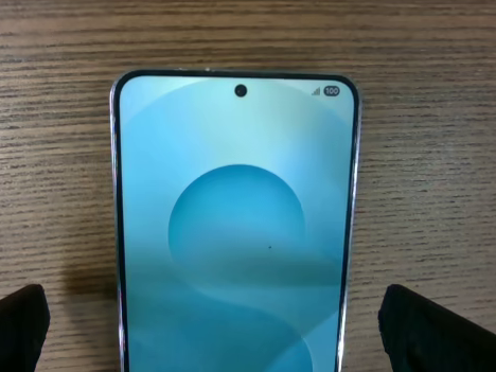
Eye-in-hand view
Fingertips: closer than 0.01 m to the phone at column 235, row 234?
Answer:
no
